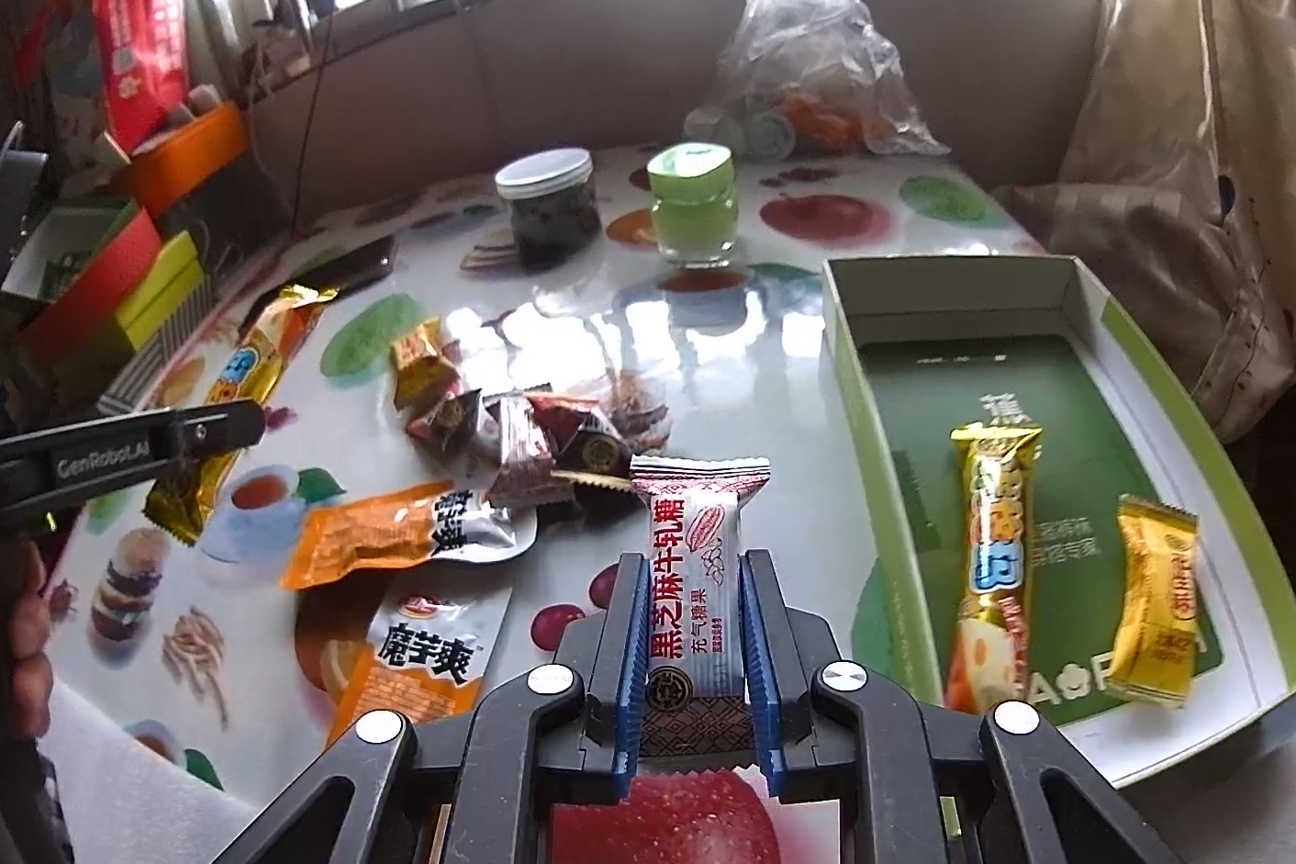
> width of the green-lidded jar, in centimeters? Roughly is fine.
Close to 5 centimeters.
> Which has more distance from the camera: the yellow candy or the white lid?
It would be the white lid.
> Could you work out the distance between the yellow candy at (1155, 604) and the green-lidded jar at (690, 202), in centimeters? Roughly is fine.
31 centimeters or so.
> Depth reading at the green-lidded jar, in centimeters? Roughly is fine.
Estimated at 32 centimeters.
